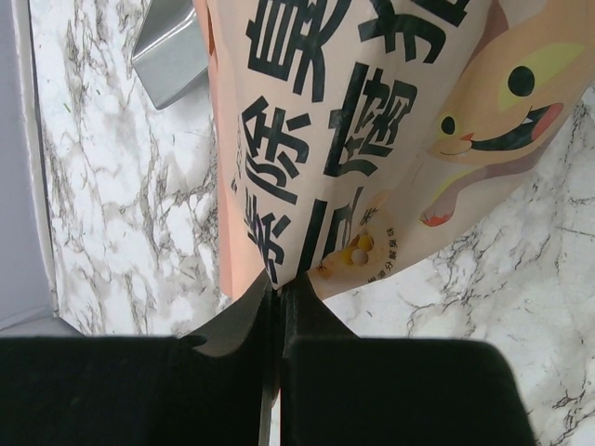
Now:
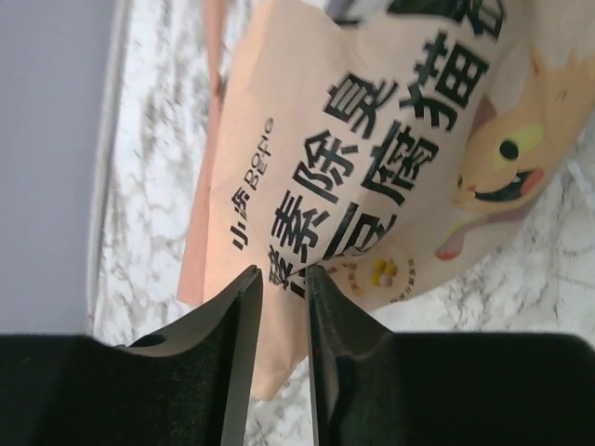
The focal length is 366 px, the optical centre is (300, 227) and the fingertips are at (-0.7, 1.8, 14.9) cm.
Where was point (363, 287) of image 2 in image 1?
[331, 267]
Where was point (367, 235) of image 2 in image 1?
[344, 231]
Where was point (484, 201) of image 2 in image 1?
[484, 150]
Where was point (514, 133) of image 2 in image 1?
[530, 57]
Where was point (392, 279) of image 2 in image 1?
[368, 254]
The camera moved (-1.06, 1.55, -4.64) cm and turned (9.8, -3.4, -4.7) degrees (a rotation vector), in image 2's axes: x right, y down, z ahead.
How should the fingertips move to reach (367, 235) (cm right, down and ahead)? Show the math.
In image 1: (344, 231)
Lens distortion: small
With the camera's turn undone = (344, 231) rotated by (-9.8, 3.4, 4.7) degrees = (364, 299)
Shift in y = 299 − 235 = 64 px
Pixels from centre = 299 − 227 = 72 px
Depth = (focal length × move down − pixels from centre × move ahead) ÷ shift = (366 × 1.55 − 72 × (-4.64)) ÷ 64 = (567.3 − (-334.08)) ÷ 64 = 901.38 ÷ 64 = 14.1 cm
Right of the camera = (x − centre x) × depth ÷ focal length = (367 − 300) × 14.1 ÷ 366 = 2.6 cm
Down from the camera = (y − centre y) × depth ÷ focal length = (235 − 227) × 14.1 ÷ 366 = 0.3 cm
From the fingertips = (right, down, depth) − fingertips = (2.6, 0.3, 14.1) − (-0.7, 1.8, 14.9) = (3.3, -1.5, -0.8) cm
Between the fingers? maybe
